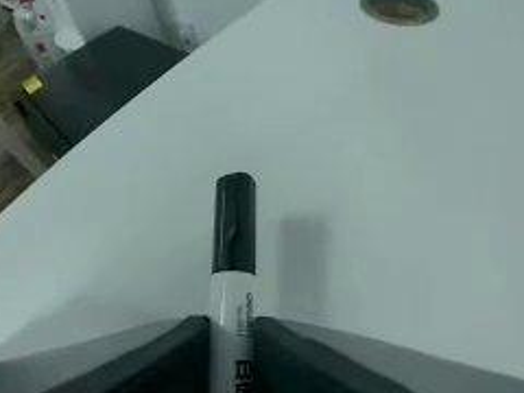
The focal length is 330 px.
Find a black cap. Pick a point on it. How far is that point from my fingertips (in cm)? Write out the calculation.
Where the fingertips would meet: pixel (208, 308), depth ~ 10.7 cm
Black cap: pixel (234, 228), depth ~ 12.2 cm
Ahead = object depth - fingertip depth = 12.2 - 10.7 = 1.5 cm
Right of the fingertips ~ 0.9 cm
Down from the fingertips ~ -2.5 cm
Straight-line distance = sqrt(ahead**2 + right**2 + down**2) = sqrt(1.5**2 + 0.9**2 + (-2.5)**2) = 3.1 cm
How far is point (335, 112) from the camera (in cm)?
19.2
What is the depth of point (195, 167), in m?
0.186
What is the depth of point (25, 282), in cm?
15.8
